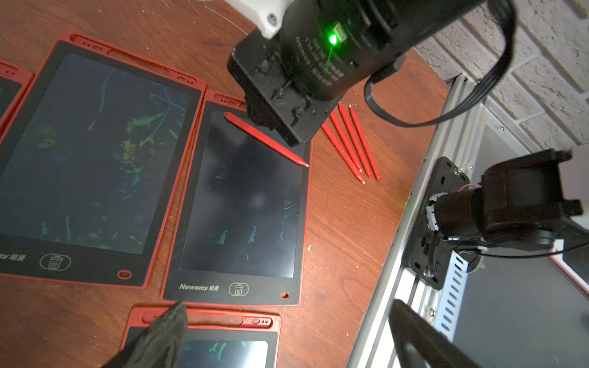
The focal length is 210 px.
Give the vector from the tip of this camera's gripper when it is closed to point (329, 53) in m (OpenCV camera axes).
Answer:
(0.021, -0.118, 0.014)

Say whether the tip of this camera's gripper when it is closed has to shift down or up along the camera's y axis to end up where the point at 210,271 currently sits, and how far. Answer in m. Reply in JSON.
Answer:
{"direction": "down", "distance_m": 0.029}

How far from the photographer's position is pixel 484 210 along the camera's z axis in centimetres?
23.4

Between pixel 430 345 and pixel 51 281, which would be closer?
pixel 430 345

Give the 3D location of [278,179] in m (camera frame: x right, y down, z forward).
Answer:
(-0.015, -0.011, 0.255)

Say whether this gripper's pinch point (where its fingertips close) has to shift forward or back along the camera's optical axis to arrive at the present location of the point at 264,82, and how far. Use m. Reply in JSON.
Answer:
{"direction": "forward", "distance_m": 0.031}

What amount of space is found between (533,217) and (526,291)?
28.8 cm

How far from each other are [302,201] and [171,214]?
14.7 centimetres

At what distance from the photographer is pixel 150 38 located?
240mm

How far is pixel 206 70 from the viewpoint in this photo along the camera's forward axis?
0.254 metres

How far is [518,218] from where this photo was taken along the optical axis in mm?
204

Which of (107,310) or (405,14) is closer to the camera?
(405,14)

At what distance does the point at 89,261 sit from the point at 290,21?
0.243 metres

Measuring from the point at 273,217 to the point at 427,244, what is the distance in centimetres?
23.2

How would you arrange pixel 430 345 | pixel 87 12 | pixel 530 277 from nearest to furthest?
1. pixel 430 345
2. pixel 87 12
3. pixel 530 277

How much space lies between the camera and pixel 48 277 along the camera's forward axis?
17.4 centimetres

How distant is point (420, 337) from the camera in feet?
0.240

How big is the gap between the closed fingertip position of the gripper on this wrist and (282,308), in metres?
0.154

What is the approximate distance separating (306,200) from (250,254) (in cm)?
9.1

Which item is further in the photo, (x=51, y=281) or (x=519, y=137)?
(x=519, y=137)

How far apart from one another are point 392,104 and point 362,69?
0.933 feet

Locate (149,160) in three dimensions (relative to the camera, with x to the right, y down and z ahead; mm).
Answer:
(-146, -28, 214)

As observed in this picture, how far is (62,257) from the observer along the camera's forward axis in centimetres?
17.9

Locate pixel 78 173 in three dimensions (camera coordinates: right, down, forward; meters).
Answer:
(-0.199, -0.014, 0.194)

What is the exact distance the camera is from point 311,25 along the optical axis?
0.107 metres

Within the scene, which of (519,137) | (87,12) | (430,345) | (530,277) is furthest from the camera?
(519,137)

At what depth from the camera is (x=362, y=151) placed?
0.304 meters
